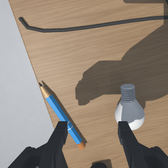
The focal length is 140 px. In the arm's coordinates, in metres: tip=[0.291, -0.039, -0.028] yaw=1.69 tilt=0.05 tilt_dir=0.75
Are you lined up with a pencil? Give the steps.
Pencil: pixel (62, 117)
Where the gripper would land: (91, 106)
Error right in the picture ~ -0.038 m
Error up in the picture ~ -0.011 m
Picture right, in the arm's axes = (cos(yaw), sin(yaw)) = (cos(1.69), sin(1.69)) = (-0.119, 0.993)
Picture up, in the arm's axes = (-sin(yaw), cos(yaw)) = (-0.993, -0.119)
Move = error right * picture right + error up * picture up = -0.038 * (-0.119, 0.993) + (-0.011) * (-0.993, -0.119) = (0.015, -0.036) m
Goal = tip + move = (0.291, -0.039) + (0.015, -0.036) = (0.306, -0.075) m
Distance to move = sqrt(0.015**2 + (-0.036)**2) = 0.039 m
Lined up (within 0.02 m)? 0.039 >= 0.02, so no
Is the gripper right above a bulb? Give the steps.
Bulb: pixel (129, 108)
Where the gripper would land: (91, 106)
Error right in the picture ~ 0.043 m
Error up in the picture ~ 0.012 m
Picture right, in the arm's axes = (cos(yaw), sin(yaw)) = (cos(1.69), sin(1.69)) = (-0.119, 0.993)
Picture up, in the arm's axes = (-sin(yaw), cos(yaw)) = (-0.993, -0.119)
Move = error right * picture right + error up * picture up = 0.043 * (-0.119, 0.993) + 0.012 * (-0.993, -0.119) = (-0.017, 0.041) m
Goal = tip + move = (0.291, -0.039) + (-0.017, 0.041) = (0.274, 0.002) m
Distance to move = sqrt((-0.017)**2 + 0.041**2) = 0.044 m
Lined up (within 0.02 m)? 0.044 >= 0.02, so no
